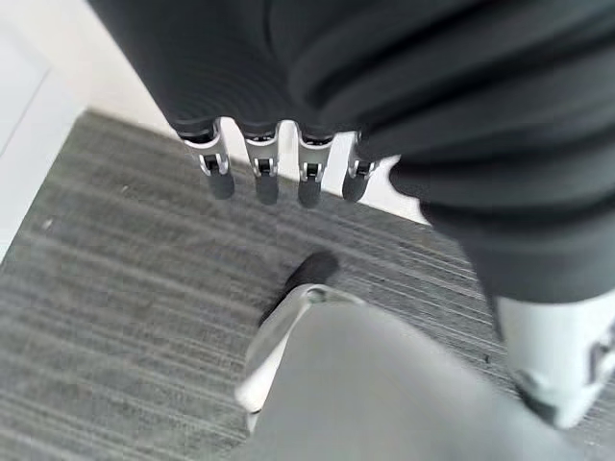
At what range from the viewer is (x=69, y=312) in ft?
1.74

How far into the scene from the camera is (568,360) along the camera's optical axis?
0.08m

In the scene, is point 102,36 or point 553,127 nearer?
point 553,127

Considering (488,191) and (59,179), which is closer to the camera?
(488,191)

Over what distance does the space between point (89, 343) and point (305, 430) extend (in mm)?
558

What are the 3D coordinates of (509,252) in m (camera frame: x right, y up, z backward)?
(0.043, -0.001, -0.067)

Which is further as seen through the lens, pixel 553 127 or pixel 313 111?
pixel 313 111

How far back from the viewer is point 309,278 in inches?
21.23

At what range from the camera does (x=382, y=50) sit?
51mm

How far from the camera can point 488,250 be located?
72 mm

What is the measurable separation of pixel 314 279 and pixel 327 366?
386mm

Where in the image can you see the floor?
(107, 318)

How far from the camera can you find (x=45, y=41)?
0.42 metres

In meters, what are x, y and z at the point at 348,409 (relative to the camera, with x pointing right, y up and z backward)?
(0.014, -0.068, -0.127)

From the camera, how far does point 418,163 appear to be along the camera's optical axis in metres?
0.07

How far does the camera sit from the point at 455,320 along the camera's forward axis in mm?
578

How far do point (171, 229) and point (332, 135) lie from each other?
0.52 metres
